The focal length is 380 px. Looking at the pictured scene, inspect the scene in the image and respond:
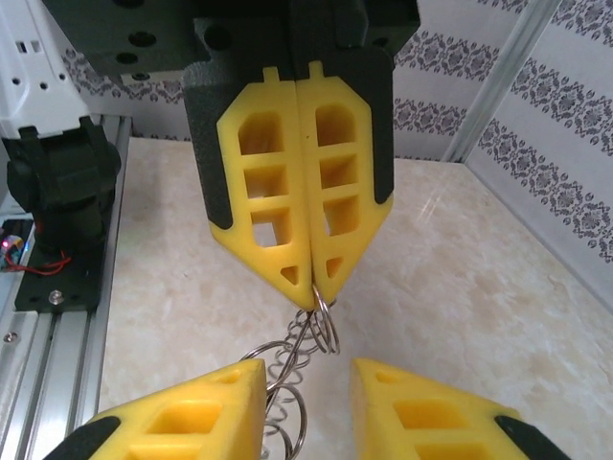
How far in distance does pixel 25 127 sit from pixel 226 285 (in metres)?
0.242

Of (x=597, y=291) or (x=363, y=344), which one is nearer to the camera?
(x=363, y=344)

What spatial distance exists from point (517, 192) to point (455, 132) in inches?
8.11

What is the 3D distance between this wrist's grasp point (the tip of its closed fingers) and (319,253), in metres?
0.032

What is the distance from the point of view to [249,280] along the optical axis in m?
0.454

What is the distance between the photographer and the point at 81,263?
406mm

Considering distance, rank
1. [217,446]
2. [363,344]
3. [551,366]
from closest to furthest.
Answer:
[217,446] < [363,344] < [551,366]

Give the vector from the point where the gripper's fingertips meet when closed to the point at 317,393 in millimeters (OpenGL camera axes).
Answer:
(10, -121, -276)

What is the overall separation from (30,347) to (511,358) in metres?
0.522

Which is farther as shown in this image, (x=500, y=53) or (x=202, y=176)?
(x=500, y=53)

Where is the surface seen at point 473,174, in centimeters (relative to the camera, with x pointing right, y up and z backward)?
(37.3, 13.2, -83.8)

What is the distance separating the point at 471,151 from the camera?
2.936 ft

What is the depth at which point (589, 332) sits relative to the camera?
536mm

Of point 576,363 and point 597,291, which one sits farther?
point 597,291

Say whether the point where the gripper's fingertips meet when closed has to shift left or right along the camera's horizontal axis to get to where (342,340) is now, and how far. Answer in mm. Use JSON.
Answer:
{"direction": "right", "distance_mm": 39}

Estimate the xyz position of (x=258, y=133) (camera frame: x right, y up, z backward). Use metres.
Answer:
(-0.013, 0.026, -0.099)

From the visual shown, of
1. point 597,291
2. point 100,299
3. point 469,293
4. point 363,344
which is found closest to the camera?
point 100,299

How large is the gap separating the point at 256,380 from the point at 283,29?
8.1cm

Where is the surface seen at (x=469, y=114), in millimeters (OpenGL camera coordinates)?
(373, 273, -856)

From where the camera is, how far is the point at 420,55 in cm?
73.1

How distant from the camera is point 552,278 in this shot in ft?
2.011

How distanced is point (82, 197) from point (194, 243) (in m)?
0.146

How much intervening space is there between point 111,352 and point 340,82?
13.83 inches

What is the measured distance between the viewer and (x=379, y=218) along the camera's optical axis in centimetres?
10.5

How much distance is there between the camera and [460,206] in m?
0.715

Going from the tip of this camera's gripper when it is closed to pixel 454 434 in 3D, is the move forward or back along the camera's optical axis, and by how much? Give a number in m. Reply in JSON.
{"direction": "back", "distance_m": 0.035}

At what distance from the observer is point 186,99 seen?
0.085 metres
